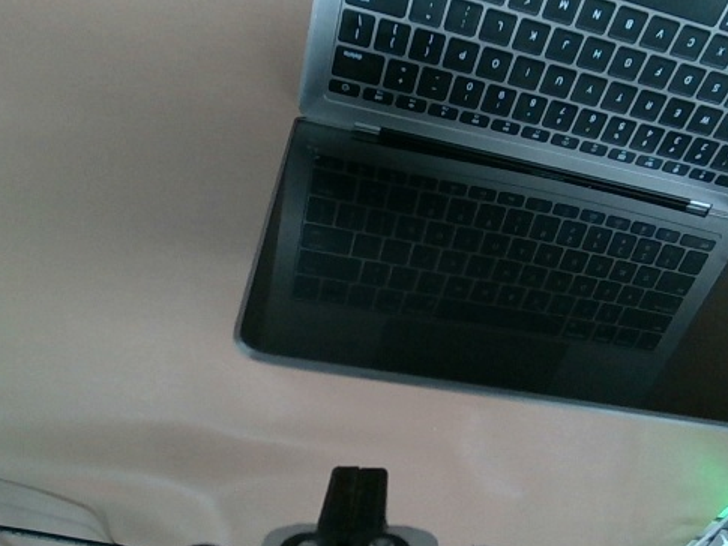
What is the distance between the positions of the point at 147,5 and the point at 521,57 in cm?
19.5

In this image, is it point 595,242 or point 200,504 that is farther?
point 200,504

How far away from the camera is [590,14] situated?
0.296m

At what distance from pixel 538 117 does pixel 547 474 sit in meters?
0.357

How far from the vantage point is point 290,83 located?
0.323 metres

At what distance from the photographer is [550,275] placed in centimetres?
24.3

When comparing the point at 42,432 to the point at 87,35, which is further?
the point at 42,432

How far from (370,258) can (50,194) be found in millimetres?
244

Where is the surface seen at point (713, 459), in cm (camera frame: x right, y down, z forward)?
(33.3, 17.8, 53.1)

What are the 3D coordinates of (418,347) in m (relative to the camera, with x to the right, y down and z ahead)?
(0.017, 0.023, 0.179)

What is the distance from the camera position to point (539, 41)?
30.4 cm

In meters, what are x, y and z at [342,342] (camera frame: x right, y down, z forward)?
(-0.006, 0.021, 0.172)

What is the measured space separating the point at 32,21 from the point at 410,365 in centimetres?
27.5

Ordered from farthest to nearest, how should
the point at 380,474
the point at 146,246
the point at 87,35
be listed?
the point at 146,246 → the point at 87,35 → the point at 380,474

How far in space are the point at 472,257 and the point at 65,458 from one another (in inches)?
17.40

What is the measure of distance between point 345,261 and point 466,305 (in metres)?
0.046

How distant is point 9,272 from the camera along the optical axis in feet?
1.300

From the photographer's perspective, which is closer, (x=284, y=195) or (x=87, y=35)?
(x=284, y=195)

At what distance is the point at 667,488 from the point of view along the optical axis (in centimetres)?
55.6

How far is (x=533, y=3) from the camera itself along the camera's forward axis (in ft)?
0.963

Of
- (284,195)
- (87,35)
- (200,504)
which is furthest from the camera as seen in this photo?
(200,504)

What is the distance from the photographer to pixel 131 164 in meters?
0.351

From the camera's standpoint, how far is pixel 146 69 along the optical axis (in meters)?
0.319
